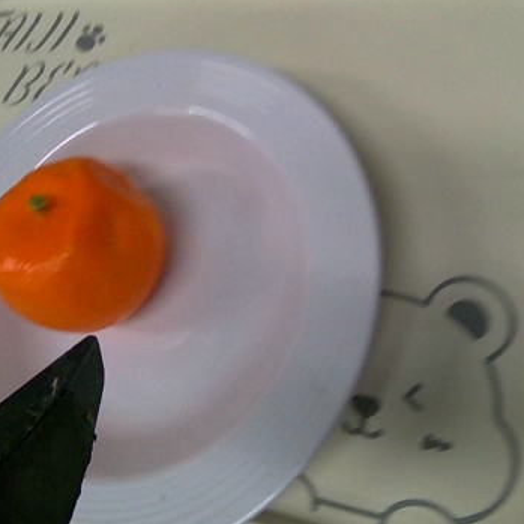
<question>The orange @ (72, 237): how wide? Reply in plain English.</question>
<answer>It's about 72 mm across.</answer>
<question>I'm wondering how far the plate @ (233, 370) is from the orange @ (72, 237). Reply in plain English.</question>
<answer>Estimated: 88 mm.</answer>
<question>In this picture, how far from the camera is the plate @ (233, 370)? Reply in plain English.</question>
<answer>Somewhere near 260 mm.</answer>
